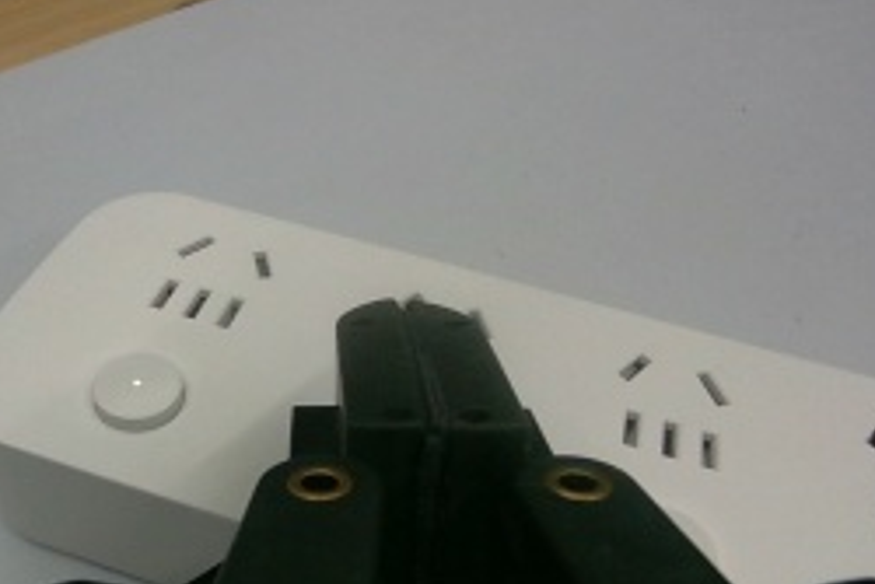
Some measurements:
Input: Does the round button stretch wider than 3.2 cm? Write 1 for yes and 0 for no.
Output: 0
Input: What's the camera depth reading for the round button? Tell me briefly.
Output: Its depth is about 12.4 cm.
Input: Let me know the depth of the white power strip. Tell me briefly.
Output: Close to 12.5 cm.
